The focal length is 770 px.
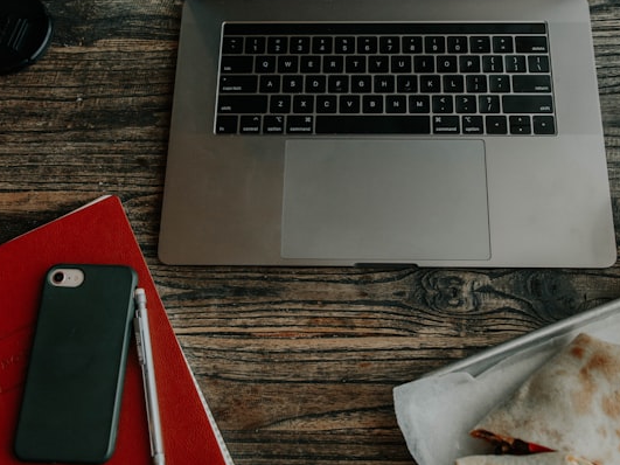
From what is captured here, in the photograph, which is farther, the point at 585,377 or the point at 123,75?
the point at 123,75

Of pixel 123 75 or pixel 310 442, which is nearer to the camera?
pixel 310 442

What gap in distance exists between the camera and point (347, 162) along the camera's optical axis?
0.70 meters

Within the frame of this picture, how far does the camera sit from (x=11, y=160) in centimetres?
74

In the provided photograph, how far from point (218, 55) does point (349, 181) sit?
0.18 metres

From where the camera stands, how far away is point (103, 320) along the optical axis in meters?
0.65

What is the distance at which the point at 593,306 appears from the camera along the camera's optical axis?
0.66 metres

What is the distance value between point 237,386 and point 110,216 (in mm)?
187

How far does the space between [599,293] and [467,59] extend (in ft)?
0.80

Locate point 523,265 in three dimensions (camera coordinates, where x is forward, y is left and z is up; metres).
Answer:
(0.67, -0.19, -0.03)

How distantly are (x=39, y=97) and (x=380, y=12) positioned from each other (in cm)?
34

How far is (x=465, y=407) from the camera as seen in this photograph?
620 millimetres

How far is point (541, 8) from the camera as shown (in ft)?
2.38

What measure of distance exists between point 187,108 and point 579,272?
15.2 inches

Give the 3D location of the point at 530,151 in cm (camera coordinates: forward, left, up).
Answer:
(69, -20, 7)

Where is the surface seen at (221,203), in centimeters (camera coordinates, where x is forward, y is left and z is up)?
(69, 8, 3)

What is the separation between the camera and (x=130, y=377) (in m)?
0.64

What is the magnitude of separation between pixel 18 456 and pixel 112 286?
146 mm

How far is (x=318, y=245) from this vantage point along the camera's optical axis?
68 centimetres

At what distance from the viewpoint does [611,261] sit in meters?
0.66
